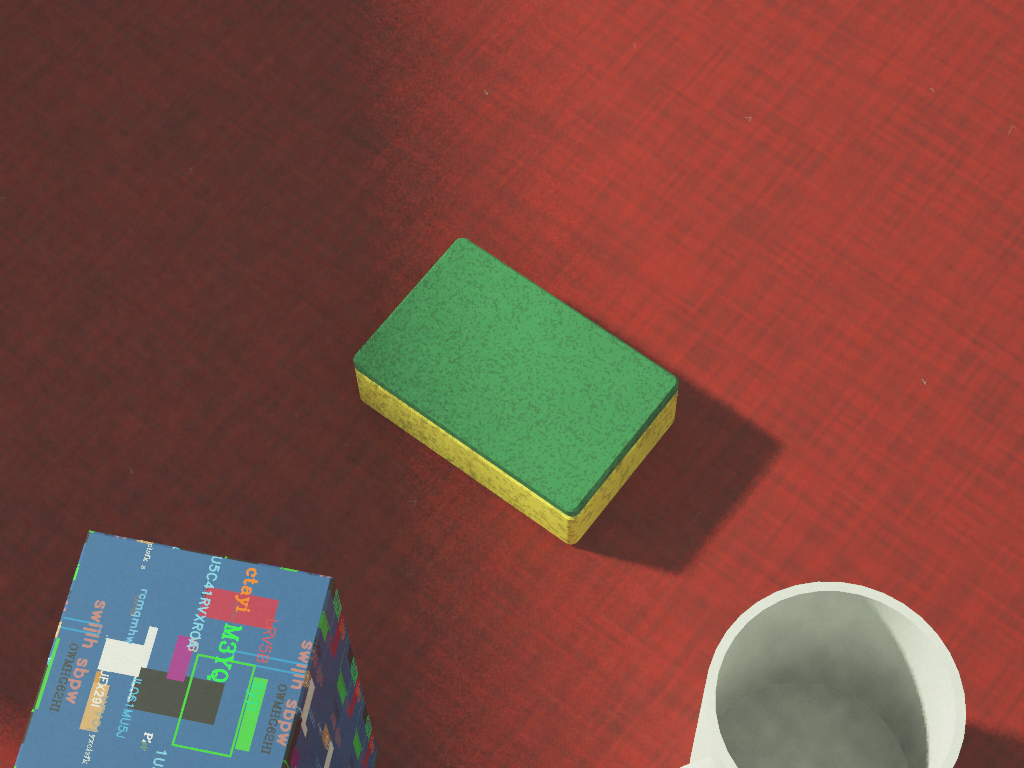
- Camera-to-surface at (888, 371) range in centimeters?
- Approximately 79.8 cm.
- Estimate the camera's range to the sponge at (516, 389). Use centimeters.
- Approximately 76.1 cm.
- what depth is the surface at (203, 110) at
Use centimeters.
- Approximately 85.2 cm.
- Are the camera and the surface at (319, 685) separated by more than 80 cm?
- No.
